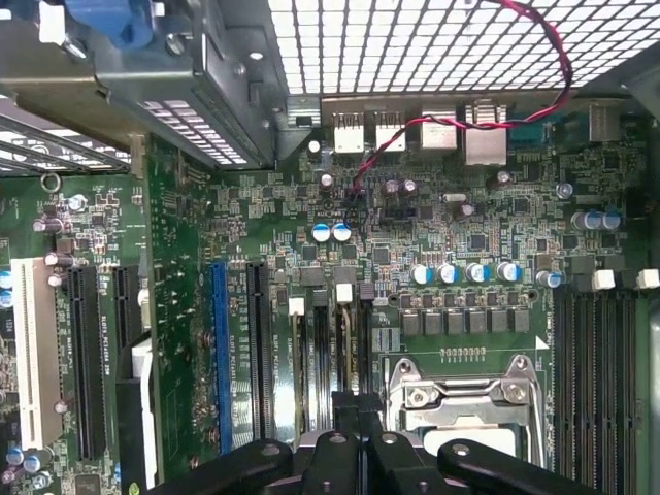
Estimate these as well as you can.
1. does the camera sit more than 29 cm from point (165, 423)
No
2. Range to point (282, 236) (cm)?
19.2 cm
3. When you look at this photo, can you tell me which of the two, point (452, 240) or point (150, 395), is positioned farther away from the camera that took it?
Point (452, 240)
4. Which is further into the scene, point (242, 301) or point (401, 45)?
Point (242, 301)
5. depth from camera for point (621, 420)
In cm, please.
19.4 cm
